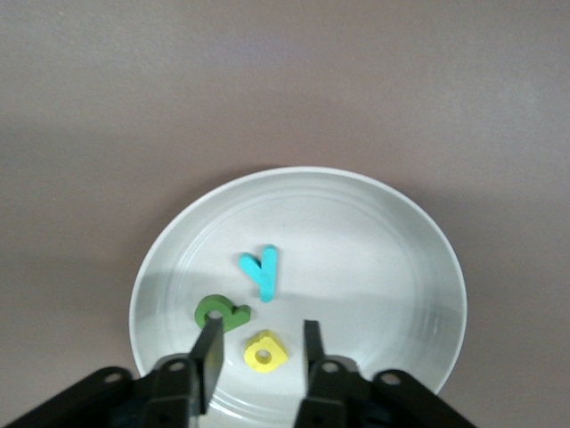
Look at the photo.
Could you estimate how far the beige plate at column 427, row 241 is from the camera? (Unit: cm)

19.8

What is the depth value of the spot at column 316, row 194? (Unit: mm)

197

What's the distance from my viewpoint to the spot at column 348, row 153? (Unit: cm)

20.3

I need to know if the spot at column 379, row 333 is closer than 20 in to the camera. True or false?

True.

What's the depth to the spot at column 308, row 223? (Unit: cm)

20.6

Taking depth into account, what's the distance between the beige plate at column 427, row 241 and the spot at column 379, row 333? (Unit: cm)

7.4

